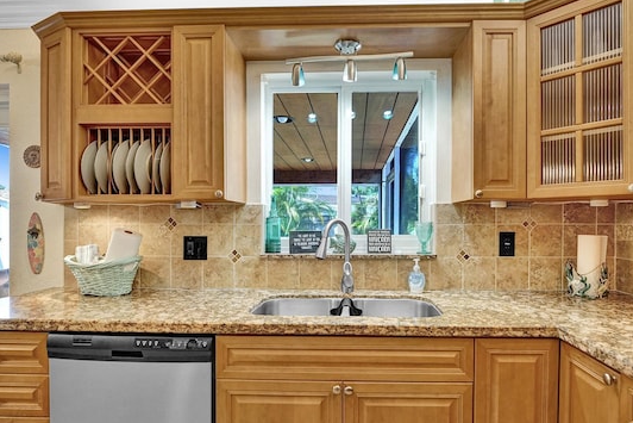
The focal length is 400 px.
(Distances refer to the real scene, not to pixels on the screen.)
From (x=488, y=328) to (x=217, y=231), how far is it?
4.71 ft

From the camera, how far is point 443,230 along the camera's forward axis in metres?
2.07

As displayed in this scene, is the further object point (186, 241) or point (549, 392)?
point (186, 241)

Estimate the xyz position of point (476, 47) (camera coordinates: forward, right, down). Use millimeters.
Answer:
(1748, 710, -726)

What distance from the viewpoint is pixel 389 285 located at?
2.07m

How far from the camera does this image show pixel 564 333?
1290mm

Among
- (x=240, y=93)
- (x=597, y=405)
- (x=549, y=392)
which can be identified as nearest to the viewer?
(x=597, y=405)

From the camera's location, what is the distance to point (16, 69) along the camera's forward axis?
2331 millimetres

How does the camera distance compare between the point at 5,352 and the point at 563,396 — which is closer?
the point at 563,396

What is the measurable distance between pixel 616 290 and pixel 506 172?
904mm

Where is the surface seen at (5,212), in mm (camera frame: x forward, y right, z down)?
(2524, -1871, 10)

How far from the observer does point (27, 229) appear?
2288 mm

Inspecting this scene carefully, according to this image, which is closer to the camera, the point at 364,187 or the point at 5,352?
the point at 5,352

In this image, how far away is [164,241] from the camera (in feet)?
7.22

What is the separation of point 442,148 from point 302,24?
36.7 inches

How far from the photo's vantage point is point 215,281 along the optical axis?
2.16 metres

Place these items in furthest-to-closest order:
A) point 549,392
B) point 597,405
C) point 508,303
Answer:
point 508,303
point 549,392
point 597,405

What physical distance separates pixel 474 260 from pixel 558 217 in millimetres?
484

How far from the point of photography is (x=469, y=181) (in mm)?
1797

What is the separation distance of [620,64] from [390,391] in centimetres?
151

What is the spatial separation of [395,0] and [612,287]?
6.20 feet

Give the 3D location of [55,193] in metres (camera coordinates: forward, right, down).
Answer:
(1.95, -1.22, -0.08)

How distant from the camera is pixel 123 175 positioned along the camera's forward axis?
1965mm
